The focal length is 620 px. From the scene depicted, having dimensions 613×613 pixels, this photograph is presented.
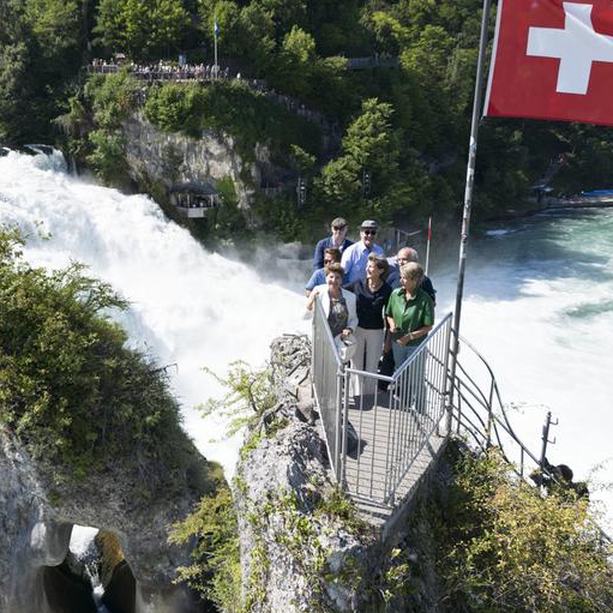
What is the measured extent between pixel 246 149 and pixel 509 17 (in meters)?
24.7

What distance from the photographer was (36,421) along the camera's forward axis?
8.92 m

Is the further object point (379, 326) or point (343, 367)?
point (379, 326)

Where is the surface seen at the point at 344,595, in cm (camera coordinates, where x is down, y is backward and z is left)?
(248, -546, -33)

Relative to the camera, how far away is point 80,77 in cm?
3310

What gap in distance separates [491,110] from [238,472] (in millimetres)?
4965

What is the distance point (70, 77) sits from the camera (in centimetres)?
3423

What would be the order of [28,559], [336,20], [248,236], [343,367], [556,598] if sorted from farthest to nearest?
[336,20] > [248,236] > [28,559] > [556,598] > [343,367]

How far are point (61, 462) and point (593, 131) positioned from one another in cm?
5826

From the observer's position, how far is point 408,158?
1374 inches

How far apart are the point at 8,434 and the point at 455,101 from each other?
42.3 metres

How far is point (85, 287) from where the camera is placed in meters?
9.76

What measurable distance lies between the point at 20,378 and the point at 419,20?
5654cm

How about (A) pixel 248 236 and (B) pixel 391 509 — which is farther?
(A) pixel 248 236

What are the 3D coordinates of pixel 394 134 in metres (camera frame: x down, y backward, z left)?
(-9.31, -33.38, -4.75)

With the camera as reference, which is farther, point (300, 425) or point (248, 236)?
point (248, 236)

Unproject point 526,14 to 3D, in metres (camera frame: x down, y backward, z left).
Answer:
(-3.14, -6.57, -2.36)

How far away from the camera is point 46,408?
891 centimetres

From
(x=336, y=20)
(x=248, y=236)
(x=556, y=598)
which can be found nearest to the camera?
(x=556, y=598)

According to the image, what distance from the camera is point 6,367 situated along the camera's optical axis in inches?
350

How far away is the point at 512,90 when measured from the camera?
6811 mm

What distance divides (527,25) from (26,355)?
305 inches

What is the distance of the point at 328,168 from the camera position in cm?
3212
